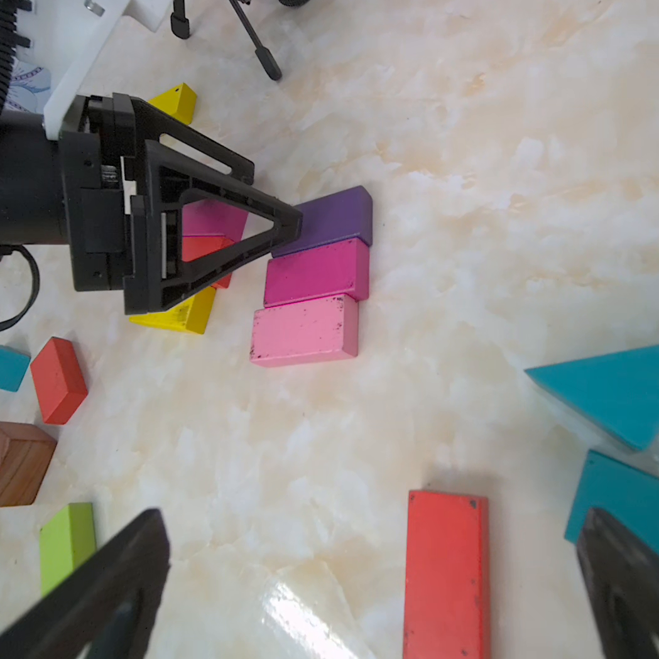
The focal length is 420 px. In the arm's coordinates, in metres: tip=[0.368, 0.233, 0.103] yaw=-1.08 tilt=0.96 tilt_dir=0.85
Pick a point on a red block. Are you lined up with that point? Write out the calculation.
Red block: at (446, 614)
Where the gripper would land if lowered vertically: (464, 522)
Gap right in the picture ≈ -0.009 m
Gap up in the picture ≈ -0.028 m
Picture right, in the arm's axes = (cos(yaw), sin(yaw)) = (cos(-1.08), sin(-1.08)) = (0.471, -0.882)
Picture up, in the arm's axes = (-sin(yaw), cos(yaw)) = (0.882, 0.471)
Move = gap right × picture right + gap up × picture up = -0.009 × (0.471, -0.882) + (-0.028) × (0.882, 0.471) = (-0.029, -0.005) m
Goal = tip + move = (0.368, 0.233) + (-0.029, -0.005) = (0.339, 0.228) m
Distance to move = √((-0.029)² + (-0.005)²) = 0.029 m
Lined up (within 0.02 m)? 0.029 ≥ 0.02, so no
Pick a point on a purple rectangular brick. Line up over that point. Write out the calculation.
Purple rectangular brick: at (337, 215)
Where the gripper would land if lowered vertically: (464, 522)
Gap right in the picture ≈ -0.060 m
Gap up in the picture ≈ 0.141 m
Picture right, in the arm's axes = (cos(yaw), sin(yaw)) = (cos(-1.08), sin(-1.08)) = (0.471, -0.882)
Picture up, in the arm's axes = (-sin(yaw), cos(yaw)) = (0.882, 0.471)
Move = gap right × picture right + gap up × picture up = -0.060 × (0.471, -0.882) + 0.141 × (0.882, 0.471) = (0.096, 0.119) m
Goal = tip + move = (0.368, 0.233) + (0.096, 0.119) = (0.464, 0.352) m
Distance to move = √(0.096² + 0.119²) = 0.153 m
Lined up before moving (within 0.02 m)? 0.153 ≥ 0.02, so no
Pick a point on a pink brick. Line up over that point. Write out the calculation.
Pink brick: at (308, 331)
Where the gripper would land if lowered vertically: (464, 522)
Gap right in the picture ≈ -0.076 m
Gap up in the picture ≈ 0.080 m
Picture right, in the arm's axes = (cos(yaw), sin(yaw)) = (cos(-1.08), sin(-1.08)) = (0.471, -0.882)
Picture up, in the arm's axes = (-sin(yaw), cos(yaw)) = (0.882, 0.471)
Move = gap right × picture right + gap up × picture up = -0.076 × (0.471, -0.882) + 0.080 × (0.882, 0.471) = (0.035, 0.105) m
Goal = tip + move = (0.368, 0.233) + (0.035, 0.105) = (0.403, 0.338) m
Distance to move = √(0.035² + 0.105²) = 0.111 m
Lined up before moving (within 0.02 m)? 0.111 ≥ 0.02, so no
